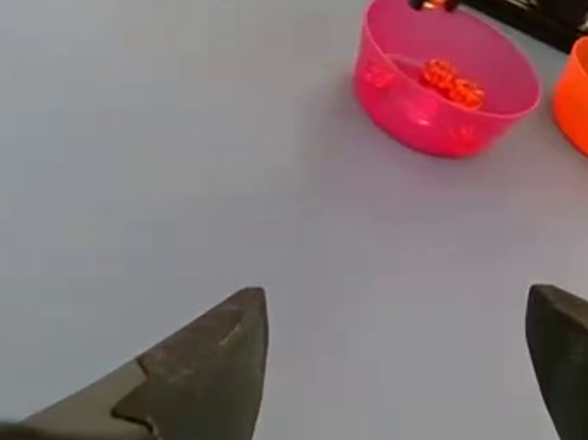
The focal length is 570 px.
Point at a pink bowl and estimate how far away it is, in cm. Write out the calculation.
Pixel: (408, 35)
Opposite edges: (357, 58), (534, 107)
Apparent span = sqrt((534 - 357)**2 + (107 - 58)**2) = 184 px
Physical span ~ 11.3 cm
Distance from the camera = focal length * physical span / apparent span = 570 * 11.3 / 184 = 35.0 cm
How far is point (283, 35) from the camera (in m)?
0.367
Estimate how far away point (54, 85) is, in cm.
27.1
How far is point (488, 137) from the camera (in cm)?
33.3
